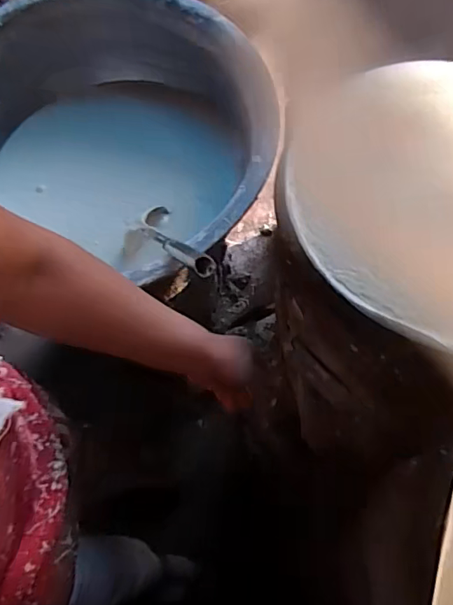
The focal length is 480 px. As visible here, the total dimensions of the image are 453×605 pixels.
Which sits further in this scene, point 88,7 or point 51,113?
point 51,113

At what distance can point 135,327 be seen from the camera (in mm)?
456

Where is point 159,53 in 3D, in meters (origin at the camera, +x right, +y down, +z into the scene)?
(-0.125, -0.474, 0.862)

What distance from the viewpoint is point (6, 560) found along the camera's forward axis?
1.588ft

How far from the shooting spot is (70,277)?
1.330 ft

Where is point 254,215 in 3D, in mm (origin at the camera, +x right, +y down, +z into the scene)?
(98, -308, 1610)

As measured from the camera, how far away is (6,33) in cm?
79.5

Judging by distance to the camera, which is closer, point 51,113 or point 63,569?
point 63,569

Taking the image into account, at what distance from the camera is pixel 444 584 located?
0.364 m

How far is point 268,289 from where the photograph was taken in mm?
1478

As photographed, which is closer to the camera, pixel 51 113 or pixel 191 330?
pixel 191 330

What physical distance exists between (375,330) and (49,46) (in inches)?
30.24

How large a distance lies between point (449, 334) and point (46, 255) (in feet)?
1.171

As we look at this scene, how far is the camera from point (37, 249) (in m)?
0.384

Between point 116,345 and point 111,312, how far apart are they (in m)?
0.044

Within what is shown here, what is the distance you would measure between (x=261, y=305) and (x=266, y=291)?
0.054 m

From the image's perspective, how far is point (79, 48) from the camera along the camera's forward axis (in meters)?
0.852

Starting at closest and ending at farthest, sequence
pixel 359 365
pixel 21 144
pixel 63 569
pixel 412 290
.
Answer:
pixel 412 290 < pixel 359 365 < pixel 63 569 < pixel 21 144

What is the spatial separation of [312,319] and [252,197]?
184mm

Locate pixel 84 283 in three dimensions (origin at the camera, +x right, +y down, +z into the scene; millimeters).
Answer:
(-117, -20, 414)

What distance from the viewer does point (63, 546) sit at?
72.8 cm

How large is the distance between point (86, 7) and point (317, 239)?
2.134 feet

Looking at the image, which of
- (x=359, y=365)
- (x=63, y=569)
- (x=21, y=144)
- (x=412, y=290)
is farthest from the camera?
(x=21, y=144)
